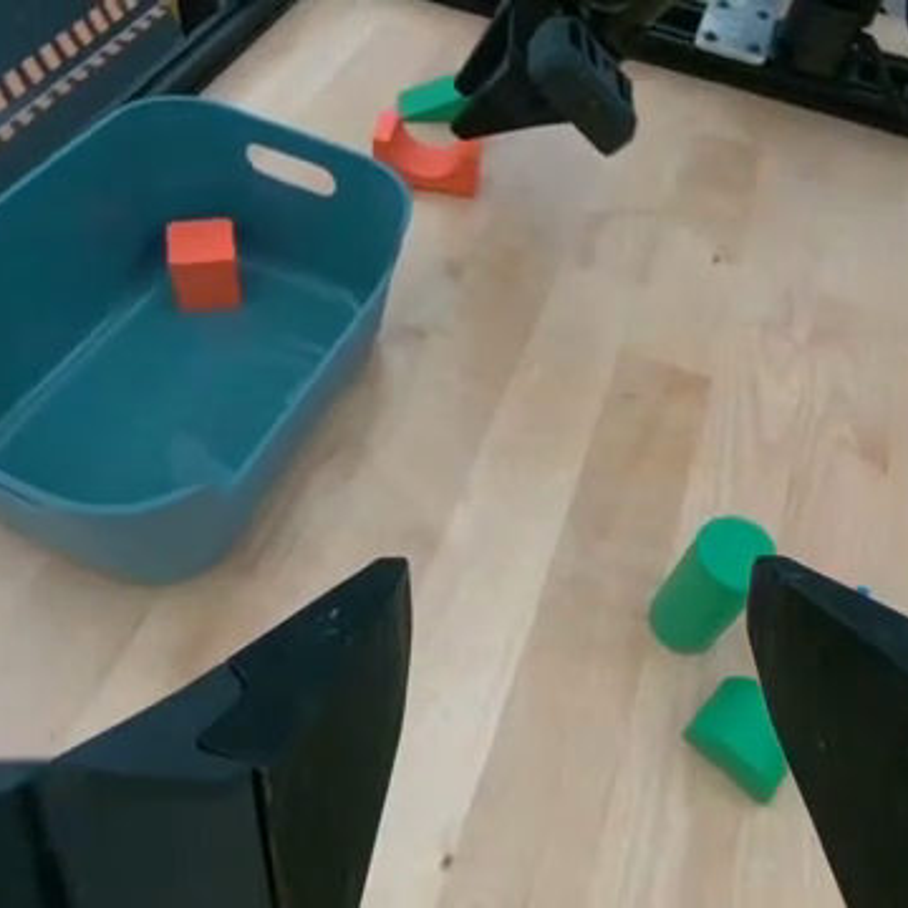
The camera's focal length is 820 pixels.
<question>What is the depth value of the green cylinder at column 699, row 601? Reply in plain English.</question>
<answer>Roughly 29 cm from the viewpoint.</answer>
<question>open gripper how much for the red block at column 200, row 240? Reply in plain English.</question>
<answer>Approximately 3 cm.</answer>
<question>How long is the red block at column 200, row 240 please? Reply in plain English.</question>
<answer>around 4 cm</answer>
